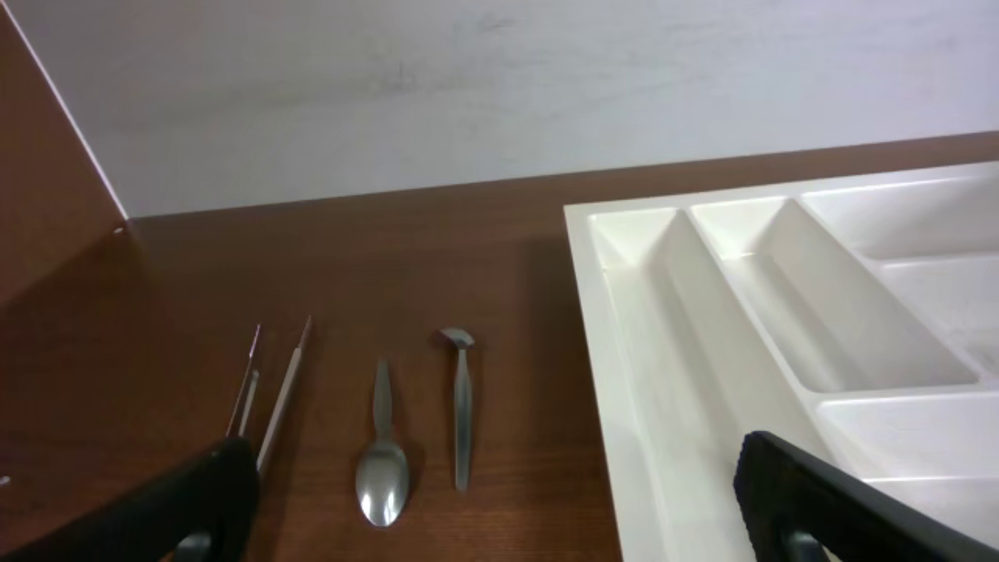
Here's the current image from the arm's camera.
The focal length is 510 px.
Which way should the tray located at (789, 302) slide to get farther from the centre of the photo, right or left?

Right.

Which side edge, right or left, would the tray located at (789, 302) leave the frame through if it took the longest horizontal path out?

Left.

